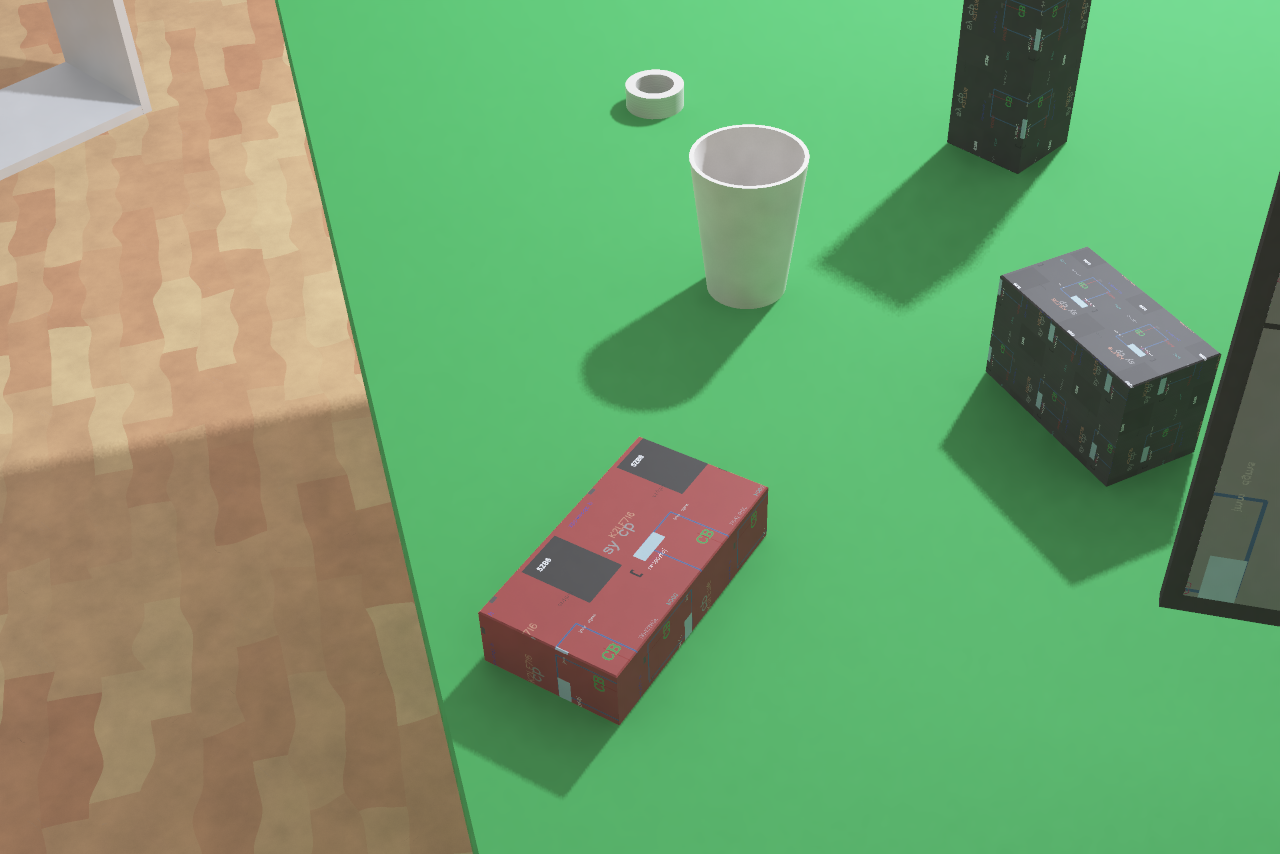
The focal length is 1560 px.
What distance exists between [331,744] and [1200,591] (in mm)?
1086

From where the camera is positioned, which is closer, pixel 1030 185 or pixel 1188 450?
pixel 1188 450

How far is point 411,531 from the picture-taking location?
93.4cm

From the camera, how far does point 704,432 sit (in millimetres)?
993

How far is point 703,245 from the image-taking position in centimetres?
107.3

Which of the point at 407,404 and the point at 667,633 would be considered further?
the point at 407,404

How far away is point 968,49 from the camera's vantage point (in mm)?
1183

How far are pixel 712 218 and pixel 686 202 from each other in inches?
6.06

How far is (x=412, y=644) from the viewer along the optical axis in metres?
1.709

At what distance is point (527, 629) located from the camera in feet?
2.692

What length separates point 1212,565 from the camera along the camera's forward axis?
715mm

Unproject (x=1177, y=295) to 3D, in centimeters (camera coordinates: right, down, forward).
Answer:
(37.3, -9.1, 108.7)

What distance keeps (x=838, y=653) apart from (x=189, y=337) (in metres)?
1.487

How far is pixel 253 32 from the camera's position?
9.161ft

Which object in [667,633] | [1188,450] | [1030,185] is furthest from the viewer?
[1030,185]

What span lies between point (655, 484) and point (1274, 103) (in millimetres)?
699

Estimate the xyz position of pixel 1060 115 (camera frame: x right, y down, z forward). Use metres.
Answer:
(0.325, -0.241, 1.210)

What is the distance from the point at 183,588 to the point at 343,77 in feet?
2.298

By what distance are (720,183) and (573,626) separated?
1.108 feet

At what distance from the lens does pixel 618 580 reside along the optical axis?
0.845 meters

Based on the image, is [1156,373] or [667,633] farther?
[1156,373]

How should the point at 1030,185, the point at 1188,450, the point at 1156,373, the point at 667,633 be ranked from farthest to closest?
the point at 1030,185 > the point at 1188,450 > the point at 1156,373 > the point at 667,633

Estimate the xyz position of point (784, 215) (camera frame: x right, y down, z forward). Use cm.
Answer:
(9.6, -14.0, 103.6)
